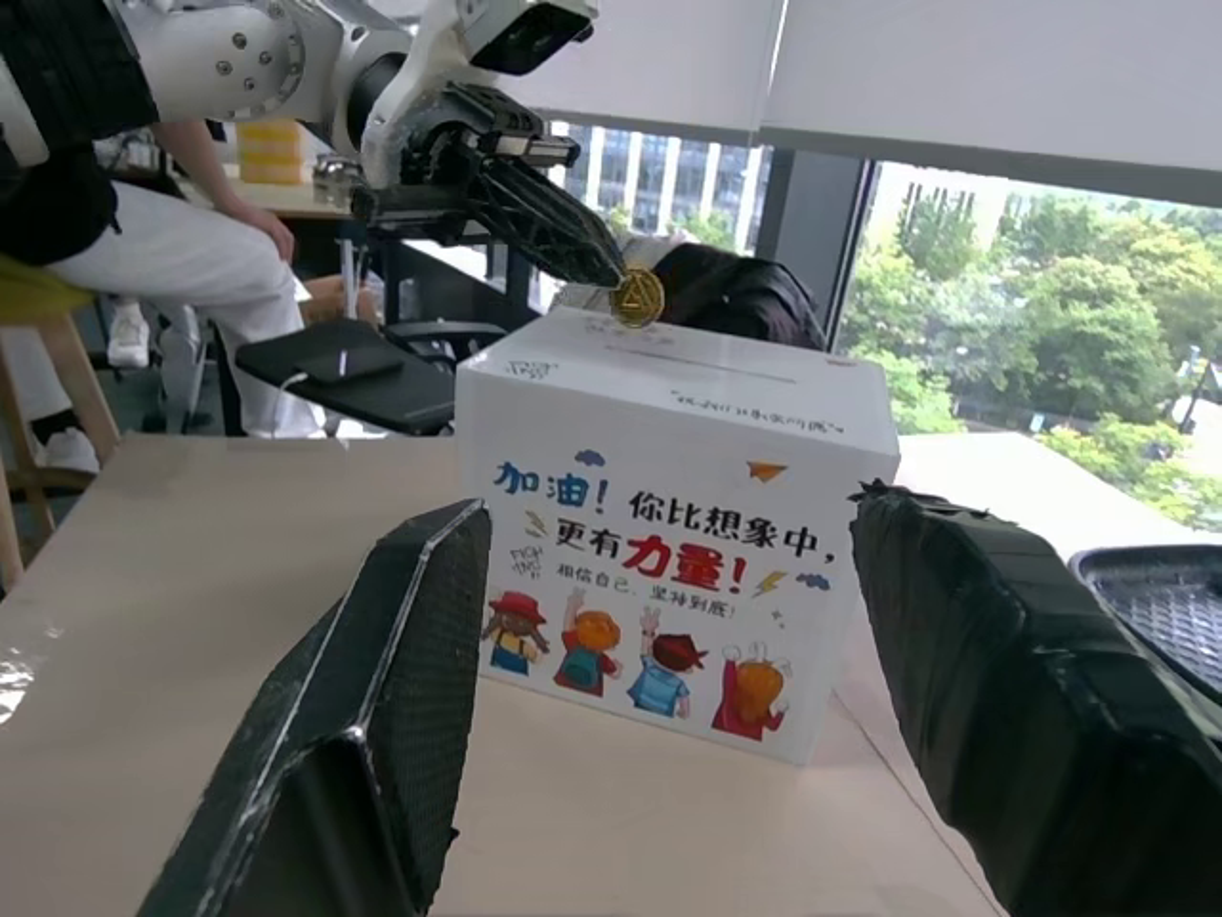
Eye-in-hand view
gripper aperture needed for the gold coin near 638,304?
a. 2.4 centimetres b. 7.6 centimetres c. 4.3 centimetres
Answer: a
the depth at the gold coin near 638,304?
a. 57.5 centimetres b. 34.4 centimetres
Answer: b
